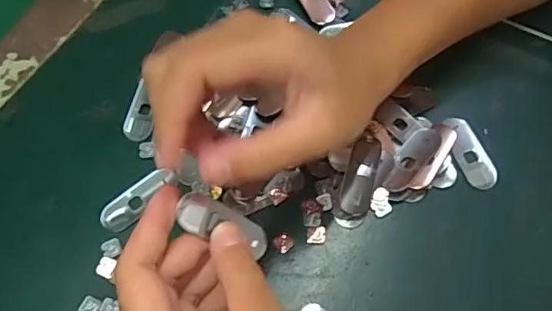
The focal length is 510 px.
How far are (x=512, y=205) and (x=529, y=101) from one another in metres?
0.075

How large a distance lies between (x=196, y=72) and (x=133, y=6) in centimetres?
20.8

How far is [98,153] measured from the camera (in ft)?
1.049

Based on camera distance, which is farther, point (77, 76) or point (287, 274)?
point (77, 76)

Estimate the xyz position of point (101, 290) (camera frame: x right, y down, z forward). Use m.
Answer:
(-0.095, 0.074, 0.281)

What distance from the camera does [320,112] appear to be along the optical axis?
224mm

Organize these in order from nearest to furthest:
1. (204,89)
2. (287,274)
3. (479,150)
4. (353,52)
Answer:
(204,89)
(353,52)
(287,274)
(479,150)

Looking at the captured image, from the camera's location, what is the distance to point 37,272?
0.288 meters

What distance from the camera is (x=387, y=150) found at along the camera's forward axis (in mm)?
313

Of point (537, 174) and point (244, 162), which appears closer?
point (244, 162)

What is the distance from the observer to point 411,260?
0.946 ft

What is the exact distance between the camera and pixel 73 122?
1.080 ft

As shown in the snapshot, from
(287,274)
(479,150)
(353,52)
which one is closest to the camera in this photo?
(353,52)

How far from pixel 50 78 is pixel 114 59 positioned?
44 millimetres

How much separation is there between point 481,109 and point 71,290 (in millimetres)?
269

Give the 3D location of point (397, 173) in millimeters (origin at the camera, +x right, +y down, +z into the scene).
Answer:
(71, 11, 303)

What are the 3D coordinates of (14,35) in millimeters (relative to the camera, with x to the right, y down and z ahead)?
(-186, -85, 365)

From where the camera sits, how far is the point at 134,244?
0.207 m

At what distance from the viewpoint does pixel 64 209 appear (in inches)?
11.90

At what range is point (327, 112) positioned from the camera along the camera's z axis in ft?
0.738

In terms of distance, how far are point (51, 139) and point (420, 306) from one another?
0.794ft

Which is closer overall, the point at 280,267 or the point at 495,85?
the point at 280,267

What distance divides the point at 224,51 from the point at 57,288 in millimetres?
172
